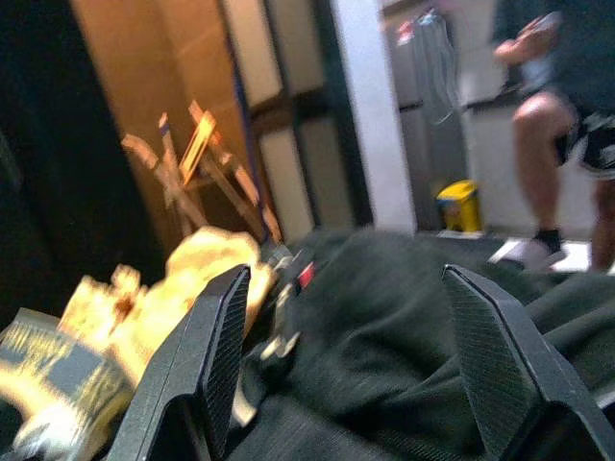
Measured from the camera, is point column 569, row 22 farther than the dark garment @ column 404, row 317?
yes
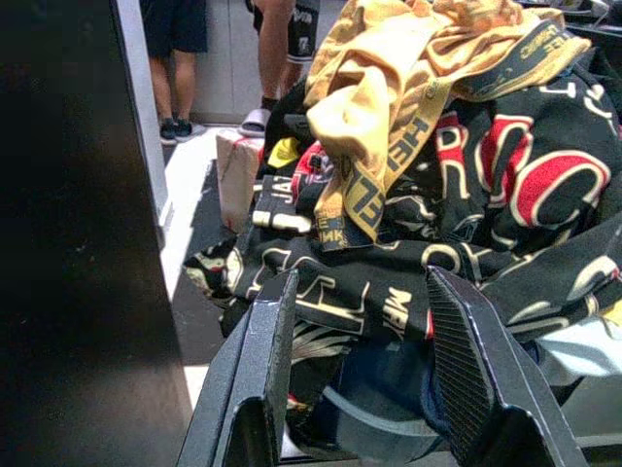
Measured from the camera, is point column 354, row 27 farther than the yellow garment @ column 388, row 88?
yes
